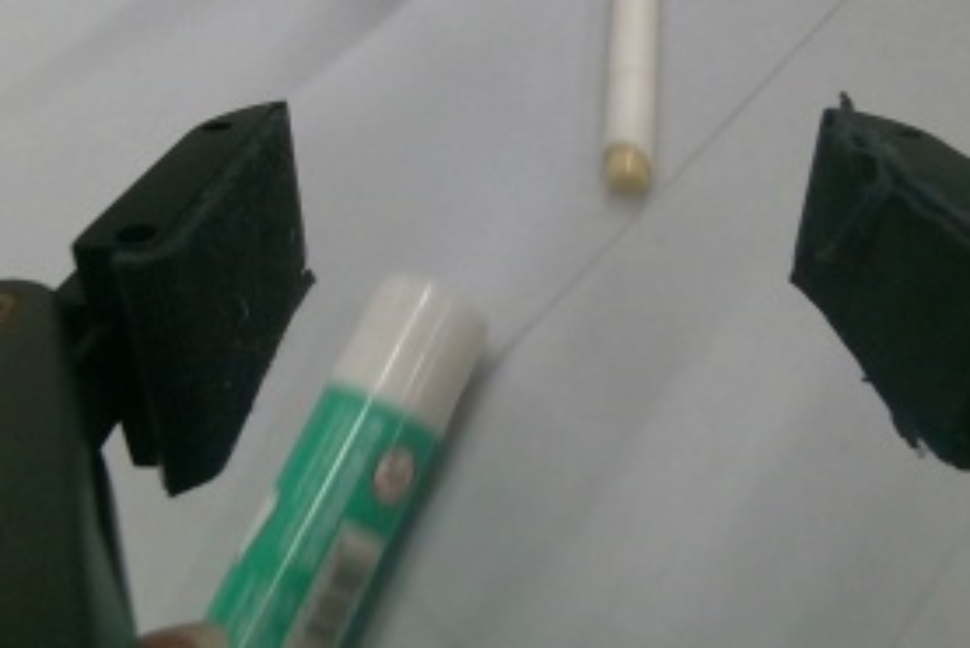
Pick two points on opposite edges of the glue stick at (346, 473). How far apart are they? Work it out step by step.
Real span ≈ 2.4 cm
Edge pixels: (296, 447), (410, 507)
Apparent span = sqrt((410 - 296)^2 + (507 - 447)^2) = 129 px
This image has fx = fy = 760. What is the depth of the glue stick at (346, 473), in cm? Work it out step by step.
Distance from the camera = focal length * real span / apparent span = 760 * 2.4 / 129 = 14.1 cm
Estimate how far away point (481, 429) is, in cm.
16.4
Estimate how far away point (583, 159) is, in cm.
19.3
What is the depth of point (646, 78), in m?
0.192
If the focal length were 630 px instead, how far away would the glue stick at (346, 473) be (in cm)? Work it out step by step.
Distance from the camera = focal length * real span / apparent span = 630 * 2.4 / 129 = 11.7 cm
